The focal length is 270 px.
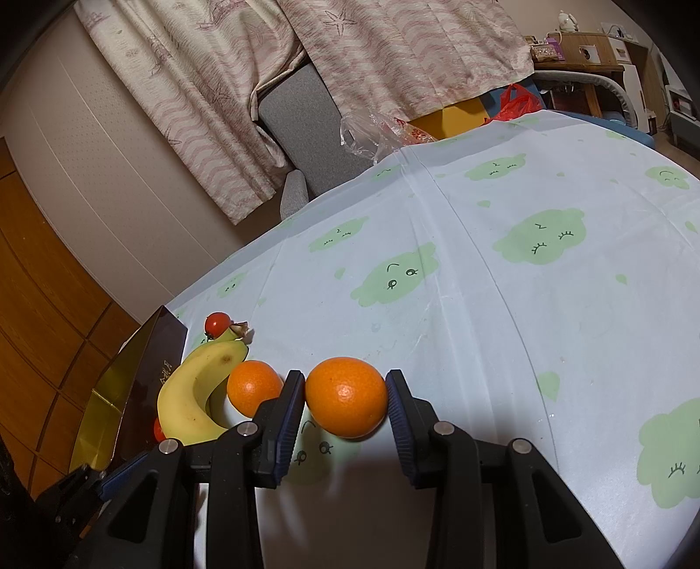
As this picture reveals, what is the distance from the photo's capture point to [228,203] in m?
0.960

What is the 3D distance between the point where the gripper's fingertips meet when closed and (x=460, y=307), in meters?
0.072

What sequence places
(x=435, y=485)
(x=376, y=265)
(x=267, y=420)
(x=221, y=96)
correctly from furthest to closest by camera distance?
(x=221, y=96) > (x=376, y=265) > (x=267, y=420) > (x=435, y=485)

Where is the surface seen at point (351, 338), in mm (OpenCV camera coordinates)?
(4, 21, 165)

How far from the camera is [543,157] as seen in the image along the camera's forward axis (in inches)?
7.11

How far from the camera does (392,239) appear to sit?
0.711 ft

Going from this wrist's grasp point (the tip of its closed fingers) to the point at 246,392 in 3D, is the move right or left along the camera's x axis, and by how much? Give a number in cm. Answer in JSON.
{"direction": "left", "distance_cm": 5.5}

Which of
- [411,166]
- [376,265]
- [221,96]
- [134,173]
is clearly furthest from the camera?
[134,173]

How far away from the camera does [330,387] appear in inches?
4.28

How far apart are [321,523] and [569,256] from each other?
19.0 centimetres

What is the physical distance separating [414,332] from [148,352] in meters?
0.273

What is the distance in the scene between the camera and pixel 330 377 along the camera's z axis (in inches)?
4.39

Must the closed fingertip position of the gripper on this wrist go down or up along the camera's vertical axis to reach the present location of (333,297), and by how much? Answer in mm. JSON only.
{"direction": "up", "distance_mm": 42}

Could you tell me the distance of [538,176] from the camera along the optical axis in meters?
0.168

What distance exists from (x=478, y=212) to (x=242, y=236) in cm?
127.6

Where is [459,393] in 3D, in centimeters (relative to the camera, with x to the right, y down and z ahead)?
(5.0, 3.9, 10.5)

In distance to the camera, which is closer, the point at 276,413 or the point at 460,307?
the point at 276,413

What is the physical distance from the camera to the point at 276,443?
73mm

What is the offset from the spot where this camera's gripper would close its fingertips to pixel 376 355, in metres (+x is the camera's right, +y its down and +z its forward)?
(0.017, -0.009, 0.016)

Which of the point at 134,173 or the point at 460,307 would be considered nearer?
the point at 460,307

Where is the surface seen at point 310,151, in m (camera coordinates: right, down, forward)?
(-0.117, -0.535, 0.825)

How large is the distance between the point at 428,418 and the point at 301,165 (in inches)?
37.35

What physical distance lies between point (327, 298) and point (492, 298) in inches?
4.82

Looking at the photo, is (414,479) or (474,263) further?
(474,263)

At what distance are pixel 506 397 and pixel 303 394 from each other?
0.089 m

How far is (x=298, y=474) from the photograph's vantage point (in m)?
0.115

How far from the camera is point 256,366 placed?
0.149 m
